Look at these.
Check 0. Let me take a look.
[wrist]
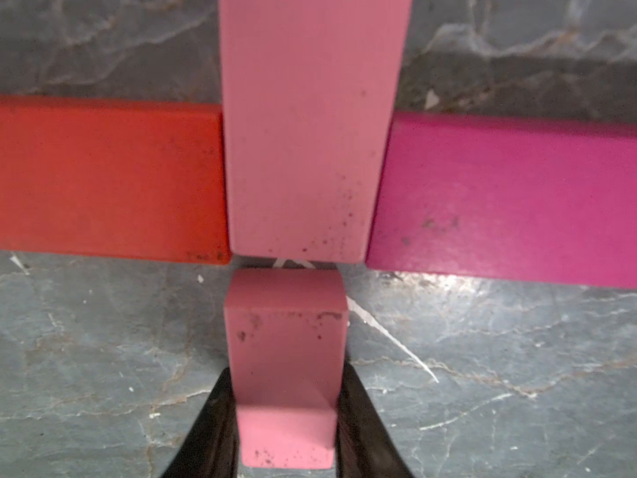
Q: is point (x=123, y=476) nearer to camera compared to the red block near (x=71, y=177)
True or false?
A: false
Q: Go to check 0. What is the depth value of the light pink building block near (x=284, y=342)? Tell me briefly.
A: It's about 7 centimetres away.
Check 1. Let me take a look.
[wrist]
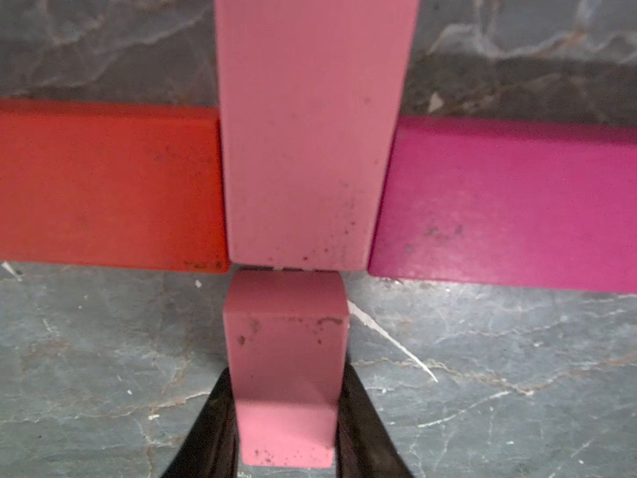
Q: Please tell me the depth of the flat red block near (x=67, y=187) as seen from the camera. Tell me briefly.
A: That's 5 centimetres.
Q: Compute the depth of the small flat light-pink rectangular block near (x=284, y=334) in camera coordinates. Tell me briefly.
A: The camera is 7 centimetres from the small flat light-pink rectangular block near (x=284, y=334).
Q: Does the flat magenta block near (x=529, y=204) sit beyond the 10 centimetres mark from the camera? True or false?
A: false
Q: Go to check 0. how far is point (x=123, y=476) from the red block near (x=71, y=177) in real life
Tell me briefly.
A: My estimate is 14 centimetres.
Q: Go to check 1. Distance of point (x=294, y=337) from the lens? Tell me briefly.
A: It's about 7 centimetres away.
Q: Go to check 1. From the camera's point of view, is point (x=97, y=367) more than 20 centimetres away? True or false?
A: false
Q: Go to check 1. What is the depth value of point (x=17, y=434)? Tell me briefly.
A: 11 centimetres.
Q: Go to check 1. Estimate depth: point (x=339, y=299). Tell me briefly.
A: That's 7 centimetres.
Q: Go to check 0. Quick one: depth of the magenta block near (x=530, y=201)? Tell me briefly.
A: Maybe 6 centimetres.
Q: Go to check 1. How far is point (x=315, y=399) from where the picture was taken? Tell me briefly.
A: Roughly 8 centimetres from the viewpoint.
